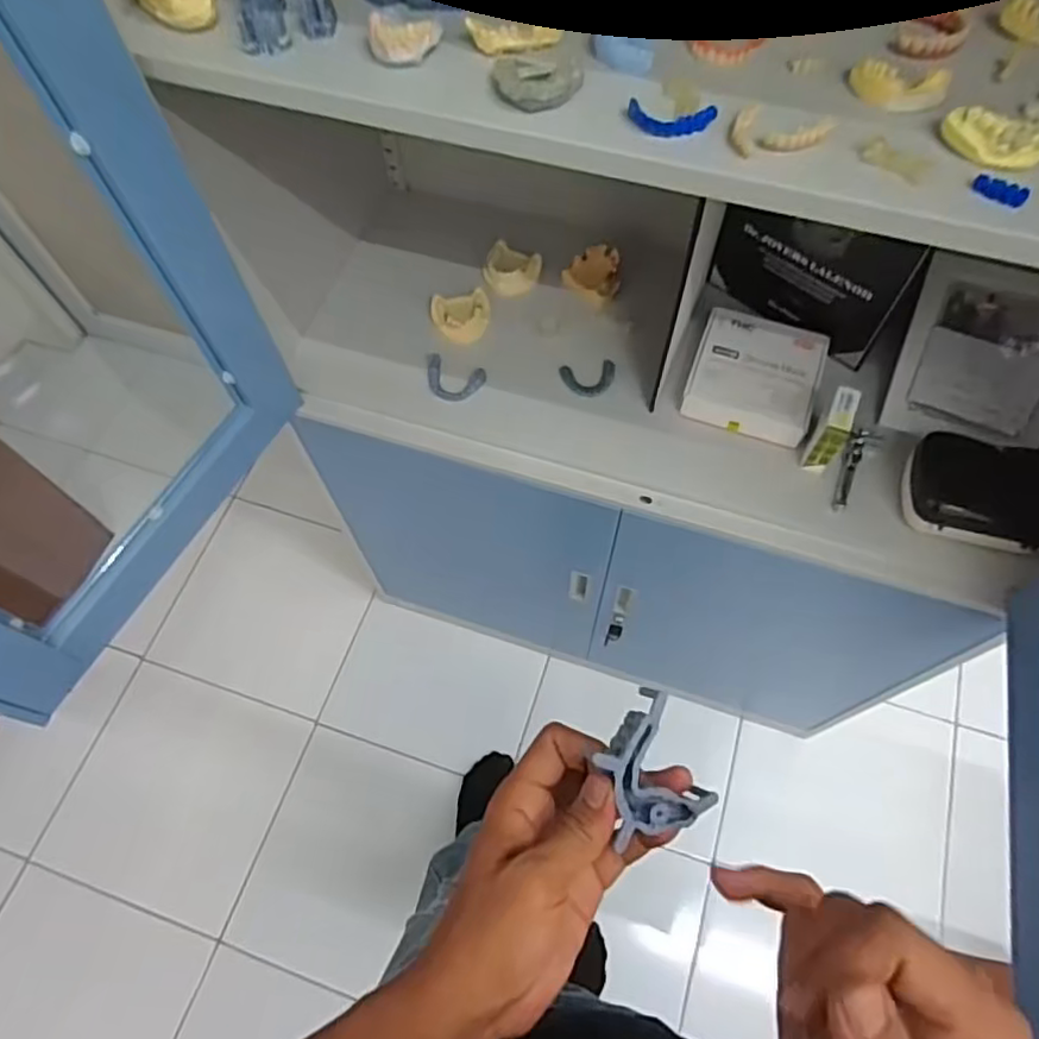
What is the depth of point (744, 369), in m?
0.831
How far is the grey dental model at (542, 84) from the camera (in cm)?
48.5
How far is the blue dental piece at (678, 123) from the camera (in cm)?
47.2
